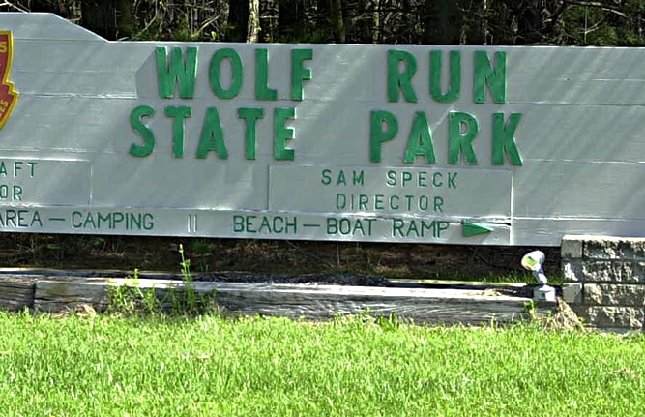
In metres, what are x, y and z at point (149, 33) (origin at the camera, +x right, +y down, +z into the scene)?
(-1.68, -1.70, 13.96)

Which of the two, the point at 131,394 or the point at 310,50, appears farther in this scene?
the point at 310,50

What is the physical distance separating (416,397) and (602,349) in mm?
1520

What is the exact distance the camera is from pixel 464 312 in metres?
8.39

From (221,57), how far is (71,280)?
1591 mm

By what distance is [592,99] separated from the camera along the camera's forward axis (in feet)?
27.8

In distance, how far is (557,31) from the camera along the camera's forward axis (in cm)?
1454

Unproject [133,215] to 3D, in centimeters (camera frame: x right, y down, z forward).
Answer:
(-112, 4, 859)

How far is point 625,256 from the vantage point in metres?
8.36

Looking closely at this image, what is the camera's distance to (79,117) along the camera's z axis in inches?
338

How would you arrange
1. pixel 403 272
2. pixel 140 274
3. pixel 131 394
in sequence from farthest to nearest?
pixel 403 272 → pixel 140 274 → pixel 131 394

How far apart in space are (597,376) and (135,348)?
227 centimetres

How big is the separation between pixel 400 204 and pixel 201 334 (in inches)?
58.0

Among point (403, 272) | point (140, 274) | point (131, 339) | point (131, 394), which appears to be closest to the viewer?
point (131, 394)

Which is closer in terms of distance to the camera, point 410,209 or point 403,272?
point 410,209

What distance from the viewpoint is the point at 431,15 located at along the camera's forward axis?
12.7m

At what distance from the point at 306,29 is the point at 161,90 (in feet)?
22.5

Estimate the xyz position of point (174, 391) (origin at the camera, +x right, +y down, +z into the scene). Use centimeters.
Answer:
(-67, 83, 658)

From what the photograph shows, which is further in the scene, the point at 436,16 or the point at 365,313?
the point at 436,16

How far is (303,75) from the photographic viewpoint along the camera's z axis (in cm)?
852

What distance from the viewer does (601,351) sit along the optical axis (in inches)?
302

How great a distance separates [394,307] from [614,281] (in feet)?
4.07

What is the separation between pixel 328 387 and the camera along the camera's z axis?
6.73 meters
